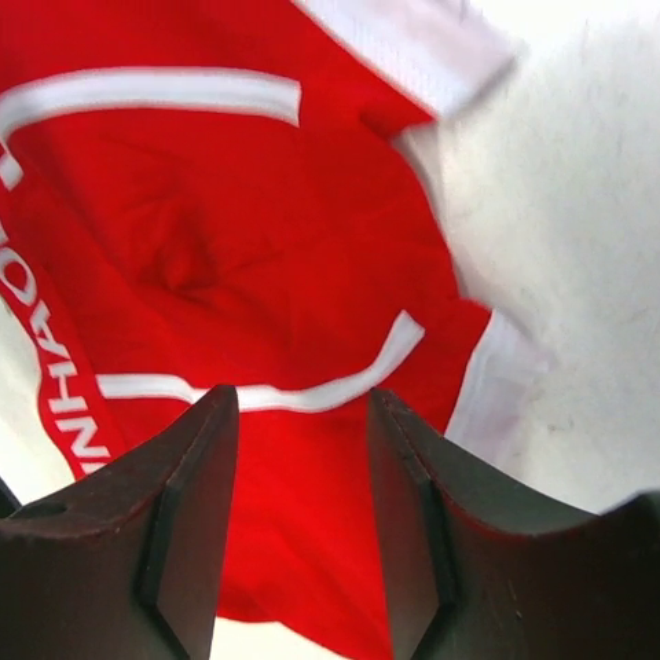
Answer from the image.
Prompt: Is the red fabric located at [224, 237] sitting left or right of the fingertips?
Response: left

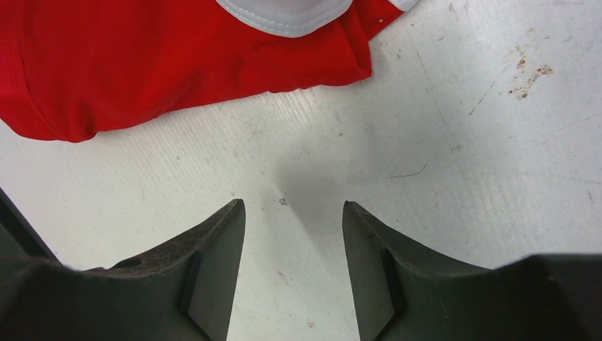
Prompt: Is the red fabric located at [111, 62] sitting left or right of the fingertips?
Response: left

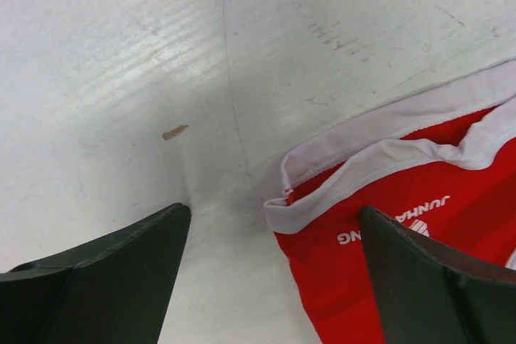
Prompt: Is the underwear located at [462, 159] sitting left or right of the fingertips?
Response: right

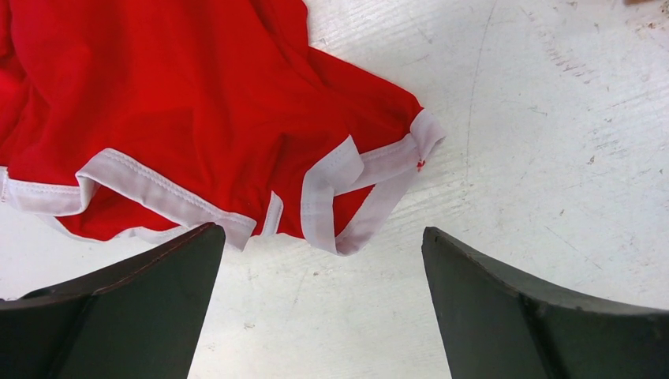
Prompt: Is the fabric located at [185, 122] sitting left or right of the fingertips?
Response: left

